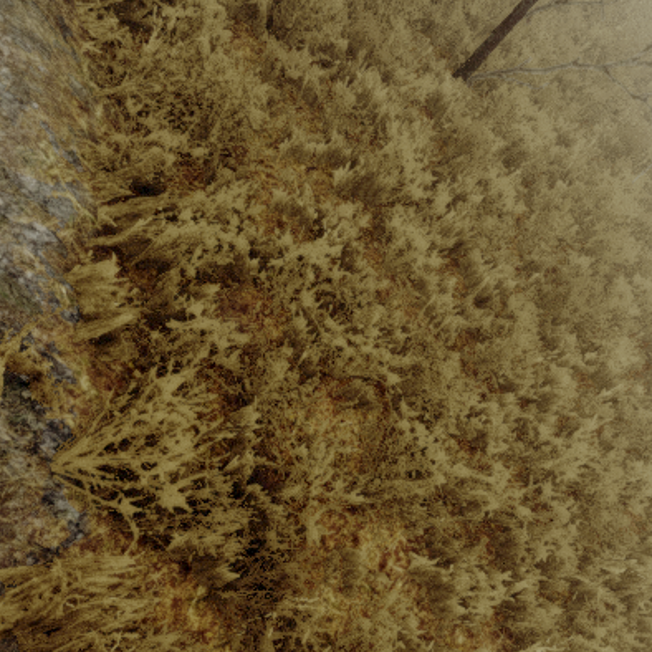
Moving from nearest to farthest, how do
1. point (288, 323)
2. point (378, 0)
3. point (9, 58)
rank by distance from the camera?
point (9, 58) < point (288, 323) < point (378, 0)

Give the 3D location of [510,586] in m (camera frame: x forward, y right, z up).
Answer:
(3.48, 1.29, -1.81)

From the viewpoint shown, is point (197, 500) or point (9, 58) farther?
point (9, 58)

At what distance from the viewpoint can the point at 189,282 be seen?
355 centimetres

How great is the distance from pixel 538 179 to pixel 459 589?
4.34 metres

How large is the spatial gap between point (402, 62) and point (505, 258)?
2.10 metres

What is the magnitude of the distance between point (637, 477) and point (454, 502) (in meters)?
1.74

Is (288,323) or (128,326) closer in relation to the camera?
(128,326)

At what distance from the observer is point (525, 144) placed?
5.51 metres

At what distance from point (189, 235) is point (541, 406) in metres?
3.21

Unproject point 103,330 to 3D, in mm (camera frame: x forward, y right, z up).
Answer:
(2823, -1089, -28)

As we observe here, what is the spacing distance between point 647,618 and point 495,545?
1463 millimetres

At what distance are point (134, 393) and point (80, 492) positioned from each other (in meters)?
0.57

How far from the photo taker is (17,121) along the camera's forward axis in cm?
294

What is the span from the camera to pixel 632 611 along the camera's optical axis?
3.93 meters

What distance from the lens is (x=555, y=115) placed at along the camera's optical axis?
6015 mm

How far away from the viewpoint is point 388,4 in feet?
18.8

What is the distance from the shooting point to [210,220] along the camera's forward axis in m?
3.48

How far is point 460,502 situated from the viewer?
3777 mm

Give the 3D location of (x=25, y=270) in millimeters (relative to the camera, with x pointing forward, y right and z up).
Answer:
(2695, -1378, 252)

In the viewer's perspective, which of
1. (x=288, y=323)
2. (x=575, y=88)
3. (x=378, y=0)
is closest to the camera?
(x=288, y=323)

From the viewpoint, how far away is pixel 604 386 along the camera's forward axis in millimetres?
5025

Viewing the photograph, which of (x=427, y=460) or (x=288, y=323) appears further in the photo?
(x=288, y=323)
